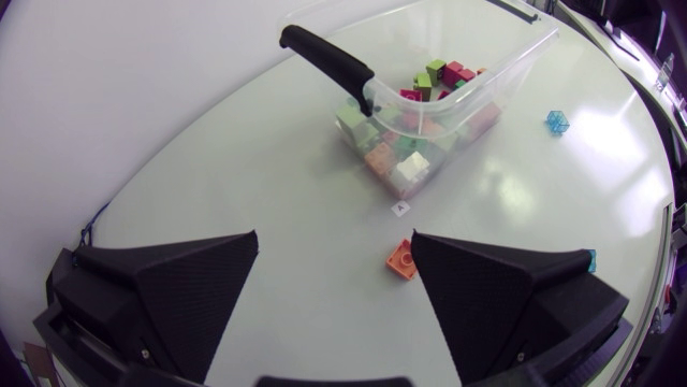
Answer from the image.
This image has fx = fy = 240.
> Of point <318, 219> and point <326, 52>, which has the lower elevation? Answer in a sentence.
It's point <318, 219>.
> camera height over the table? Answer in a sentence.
The camera is at 10 in.
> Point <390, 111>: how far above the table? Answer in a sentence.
It's 7 in up.
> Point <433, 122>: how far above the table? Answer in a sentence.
It's 7 in up.
